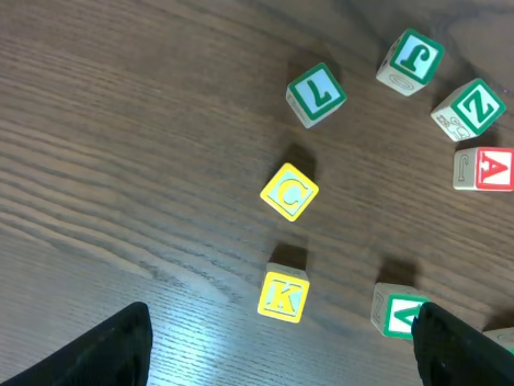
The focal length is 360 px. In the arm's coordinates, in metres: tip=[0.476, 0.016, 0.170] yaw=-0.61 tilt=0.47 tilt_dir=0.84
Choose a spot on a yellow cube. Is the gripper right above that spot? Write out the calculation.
Yellow cube: pixel (290, 191)
Spot straight below the gripper: (264, 243)
Error right in the image ≈ 0.016 m
Error up in the image ≈ 0.039 m
Image right, in the arm's axes = (cos(yaw), sin(yaw)) = (cos(-0.61), sin(-0.61)) = (0.820, -0.573)
Image up, in the arm's axes = (-sin(yaw), cos(yaw)) = (0.573, 0.820)
Move = error right * image right + error up * image up = 0.016 * (0.820, -0.573) + 0.039 * (0.573, 0.820) = (0.035, 0.023) m
Target = tip + move = (0.476, 0.016) + (0.035, 0.023) = (0.511, 0.039) m
Distance to move = sqrt(0.035^2 + 0.023^2) = 0.042 m
Lined up (within 0.02 m)? 0.042 >= 0.02, so no
